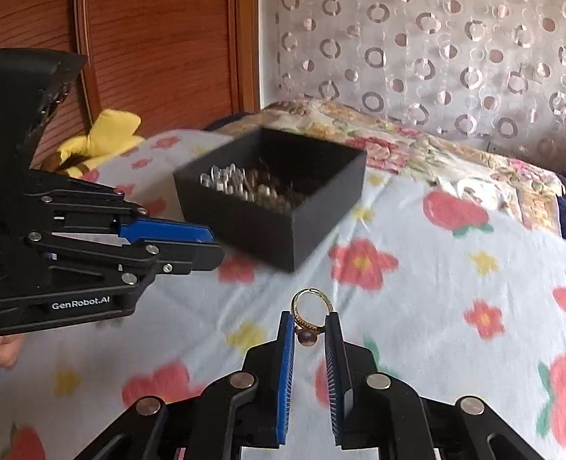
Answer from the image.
### Let me know the depth of point (x=303, y=96). (Unit: cm)
Approximately 215 cm.

### Is it point (x=511, y=75) or point (x=547, y=355) that's closer to the camera?
Point (x=547, y=355).

### Point (x=307, y=279) or point (x=314, y=19): which one is farther away from the camera?
Point (x=314, y=19).

### How far does point (x=77, y=210) lie from the point of view of this shot, in cm?
Approximately 15 cm.

### In this picture, how far from the camera is point (x=250, y=120), in cm?
Approximately 123 cm.

### How far do you reckon point (x=303, y=96) is from point (x=314, y=19), in cm?
Approximately 62 cm.

